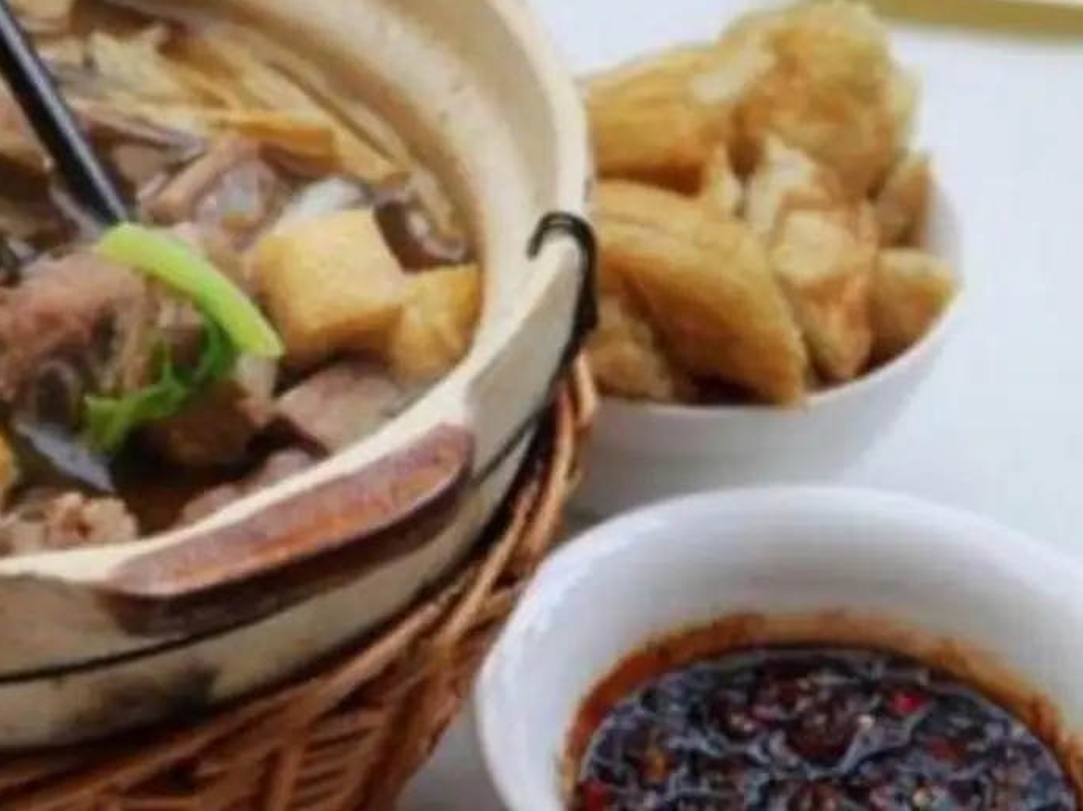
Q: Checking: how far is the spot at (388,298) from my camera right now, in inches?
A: 29.0
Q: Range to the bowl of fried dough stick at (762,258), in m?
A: 0.814
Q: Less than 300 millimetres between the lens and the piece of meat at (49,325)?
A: No.
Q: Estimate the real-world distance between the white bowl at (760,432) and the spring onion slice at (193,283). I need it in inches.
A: 5.5
